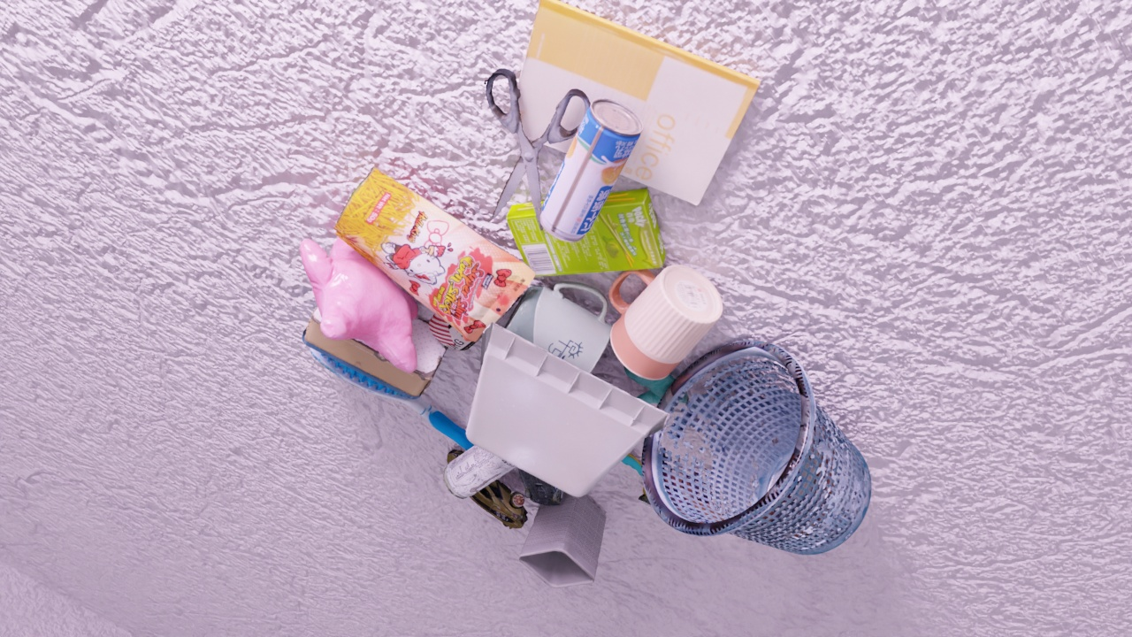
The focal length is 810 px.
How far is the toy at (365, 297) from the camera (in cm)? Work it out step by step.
Edges: (302, 263), (416, 352)
Actual size ≈ 16.8 cm
Apparent size = √((416 - 302)² + (352 - 263)²) = 145 px
Distance from the camera = focal length · actual size / apparent size = 810 · 16.8 / 145 = 93.8 cm
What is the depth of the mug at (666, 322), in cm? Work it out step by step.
Edges: (666, 267), (666, 376)
Actual size ≈ 11.9 cm
Apparent size = 376 - 267 = 109 px
Distance from the camera = focal length · actual size / apparent size = 810 · 11.9 / 109 = 88.4 cm
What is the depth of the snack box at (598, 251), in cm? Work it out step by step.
Edges: (514, 241), (658, 224)
Actual size ≈ 15.4 cm
Apparent size = √((658 - 514)² + (241 - 224)²) = 145 px
Distance from the camera = focal length · actual size / apparent size = 810 · 15.4 / 145 = 86.0 cm
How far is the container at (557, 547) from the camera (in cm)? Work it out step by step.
Edges: (566, 496), (566, 586)
Actual size ≈ 13.5 cm
Apparent size = 586 - 496 = 90 px
Distance from the camera = focal length · actual size / apparent size = 810 · 13.5 / 90 = 121.5 cm
